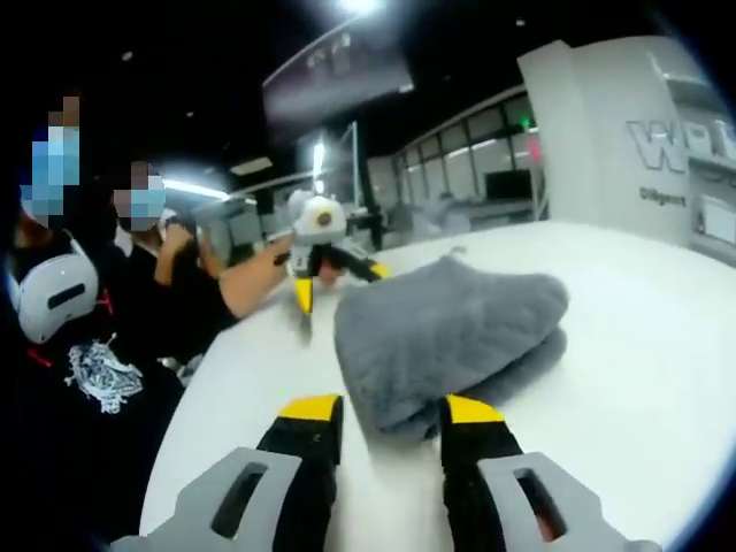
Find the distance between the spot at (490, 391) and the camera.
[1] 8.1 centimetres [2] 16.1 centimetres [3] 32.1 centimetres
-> 2
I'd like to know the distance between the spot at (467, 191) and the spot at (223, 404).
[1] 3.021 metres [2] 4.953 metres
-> 2
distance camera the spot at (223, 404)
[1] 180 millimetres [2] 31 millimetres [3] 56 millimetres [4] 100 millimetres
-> 1
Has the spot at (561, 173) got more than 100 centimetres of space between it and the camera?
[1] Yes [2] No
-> 1
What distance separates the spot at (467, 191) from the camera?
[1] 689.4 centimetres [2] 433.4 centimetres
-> 2
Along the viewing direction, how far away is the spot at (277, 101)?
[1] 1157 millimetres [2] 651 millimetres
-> 2
